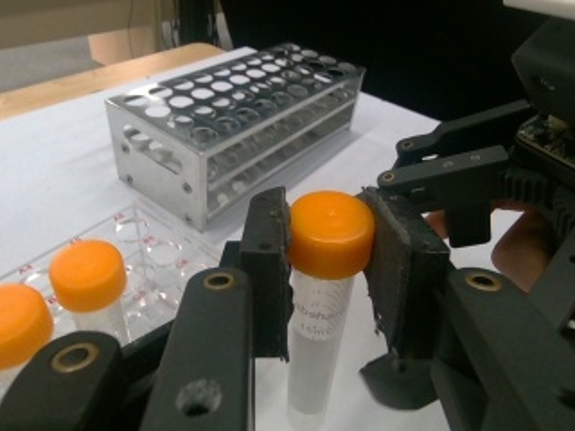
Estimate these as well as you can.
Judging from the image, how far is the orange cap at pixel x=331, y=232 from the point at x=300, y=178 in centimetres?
Straight line: 28.6 cm.

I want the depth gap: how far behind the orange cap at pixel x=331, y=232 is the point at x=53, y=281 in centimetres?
The gap is 2.3 cm.

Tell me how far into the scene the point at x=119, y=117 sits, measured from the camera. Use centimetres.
Around 29.3 cm.

